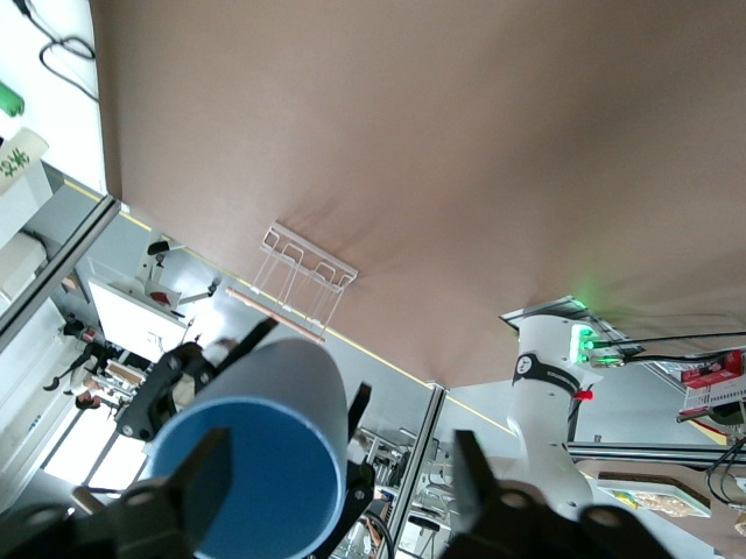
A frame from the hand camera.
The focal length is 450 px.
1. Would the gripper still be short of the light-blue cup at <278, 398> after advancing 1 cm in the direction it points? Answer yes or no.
Yes
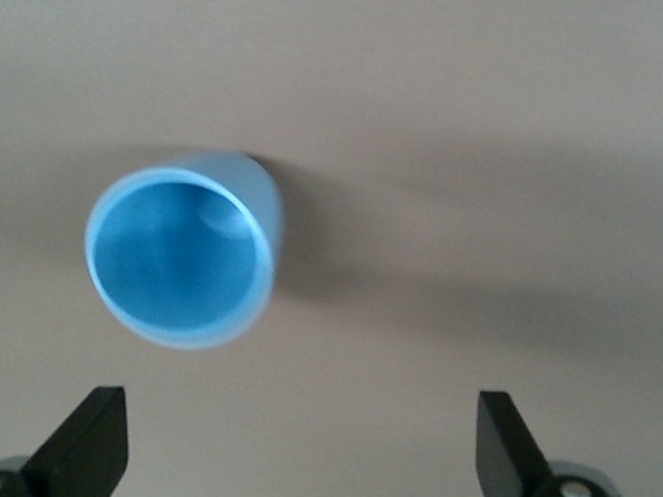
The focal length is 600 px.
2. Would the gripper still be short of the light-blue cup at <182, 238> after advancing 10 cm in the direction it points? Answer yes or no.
Yes
